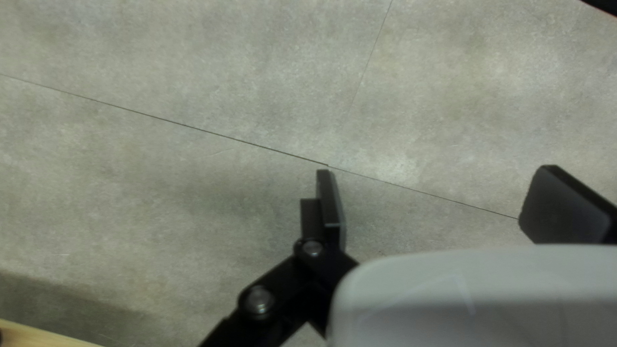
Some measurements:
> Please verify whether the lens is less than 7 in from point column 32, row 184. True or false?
false
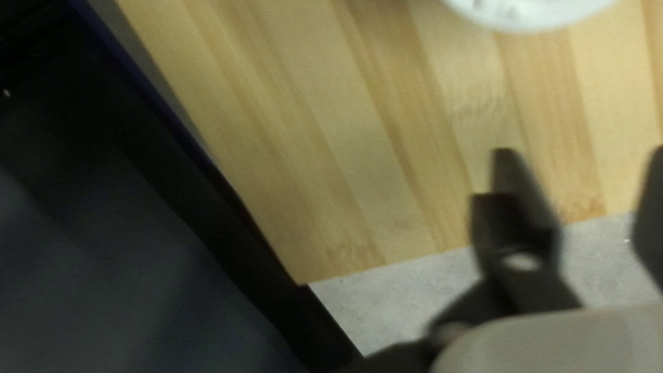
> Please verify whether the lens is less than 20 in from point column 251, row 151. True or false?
true
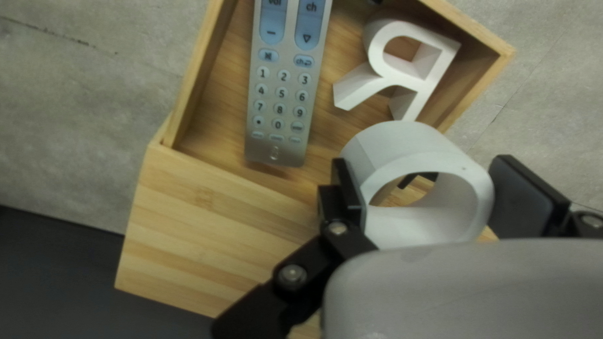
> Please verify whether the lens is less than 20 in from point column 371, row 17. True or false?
true
